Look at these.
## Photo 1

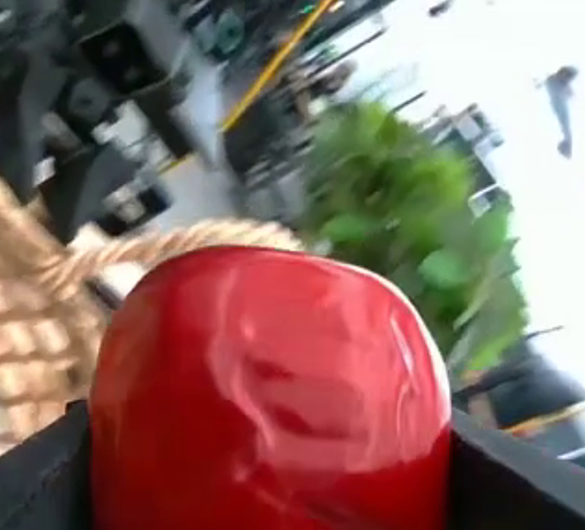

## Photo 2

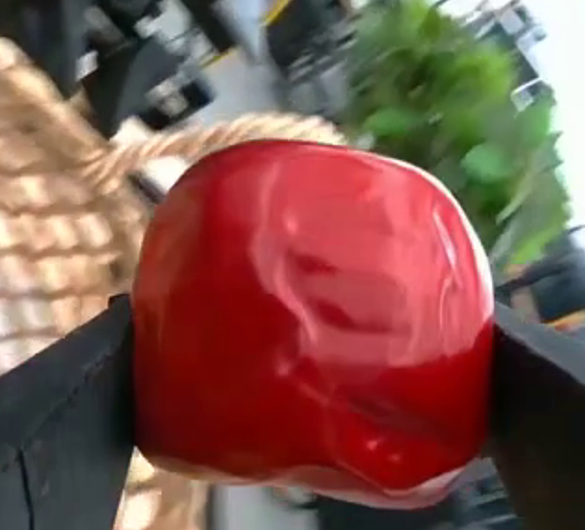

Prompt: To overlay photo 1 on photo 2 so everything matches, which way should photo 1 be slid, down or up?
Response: Up

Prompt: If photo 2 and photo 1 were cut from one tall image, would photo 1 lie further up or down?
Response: Up

